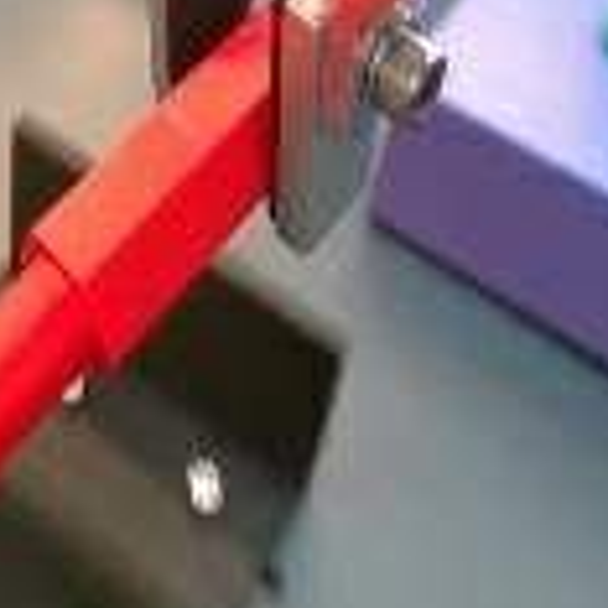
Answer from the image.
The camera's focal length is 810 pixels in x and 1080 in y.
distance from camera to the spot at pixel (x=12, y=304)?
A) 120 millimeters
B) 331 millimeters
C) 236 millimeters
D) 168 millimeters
A

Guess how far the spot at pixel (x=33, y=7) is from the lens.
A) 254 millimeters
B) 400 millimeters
B

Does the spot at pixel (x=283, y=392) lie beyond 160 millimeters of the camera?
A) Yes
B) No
A

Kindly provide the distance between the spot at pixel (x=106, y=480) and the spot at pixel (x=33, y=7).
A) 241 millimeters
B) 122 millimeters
A

